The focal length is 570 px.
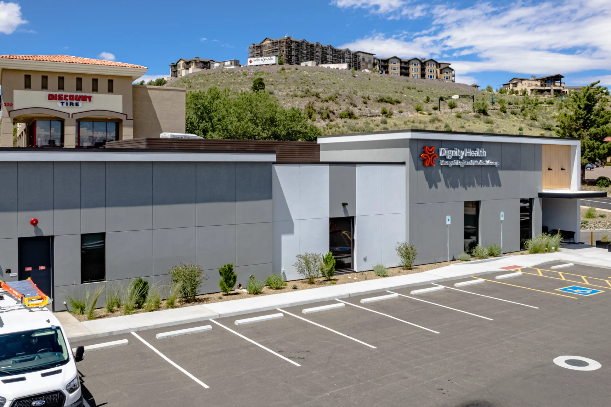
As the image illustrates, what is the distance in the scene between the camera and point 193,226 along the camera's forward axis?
20602 millimetres

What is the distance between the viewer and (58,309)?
18.2 m

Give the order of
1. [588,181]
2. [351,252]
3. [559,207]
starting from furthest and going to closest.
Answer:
[588,181]
[559,207]
[351,252]

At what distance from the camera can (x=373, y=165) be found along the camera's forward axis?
1010 inches

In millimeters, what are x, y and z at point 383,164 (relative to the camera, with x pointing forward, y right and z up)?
(26010, 3557, 1775)

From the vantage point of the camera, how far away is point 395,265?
87.6 ft

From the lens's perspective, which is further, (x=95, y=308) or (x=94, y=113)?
(x=94, y=113)

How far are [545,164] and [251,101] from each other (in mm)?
29736

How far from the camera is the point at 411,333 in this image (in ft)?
53.3

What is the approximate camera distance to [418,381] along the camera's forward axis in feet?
41.2

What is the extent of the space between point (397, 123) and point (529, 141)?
1731 inches

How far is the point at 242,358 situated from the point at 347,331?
3621 millimetres

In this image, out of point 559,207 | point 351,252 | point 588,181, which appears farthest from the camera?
point 588,181

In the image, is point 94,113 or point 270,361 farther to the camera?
point 94,113

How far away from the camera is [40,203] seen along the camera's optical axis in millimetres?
17660

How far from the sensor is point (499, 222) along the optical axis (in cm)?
3052

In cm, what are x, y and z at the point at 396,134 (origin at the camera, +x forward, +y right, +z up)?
(2658, 428, 322)

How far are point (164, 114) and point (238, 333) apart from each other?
24953 millimetres

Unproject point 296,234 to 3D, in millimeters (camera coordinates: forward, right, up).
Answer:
(23537, -370, -1294)

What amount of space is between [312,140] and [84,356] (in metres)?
43.1

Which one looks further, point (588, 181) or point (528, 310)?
point (588, 181)

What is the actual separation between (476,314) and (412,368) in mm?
5956

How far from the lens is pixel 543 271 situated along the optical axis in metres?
25.7
